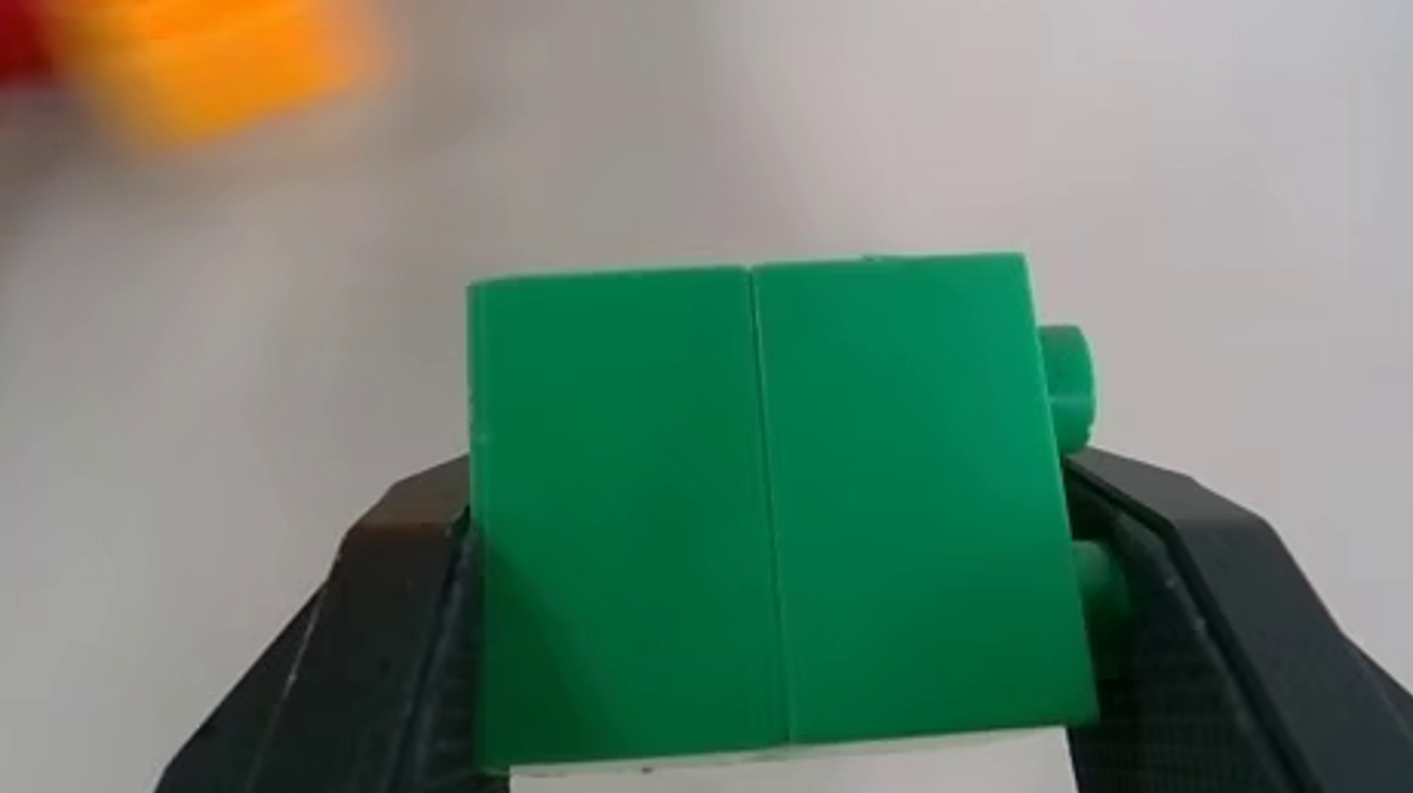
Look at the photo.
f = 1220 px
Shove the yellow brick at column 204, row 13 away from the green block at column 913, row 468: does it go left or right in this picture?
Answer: Left.
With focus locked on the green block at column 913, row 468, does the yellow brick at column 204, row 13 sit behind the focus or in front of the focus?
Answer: Behind the focus.
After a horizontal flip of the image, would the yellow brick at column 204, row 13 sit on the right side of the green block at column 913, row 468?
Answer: Yes.
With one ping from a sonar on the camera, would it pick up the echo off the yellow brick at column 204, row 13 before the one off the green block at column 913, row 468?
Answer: No.
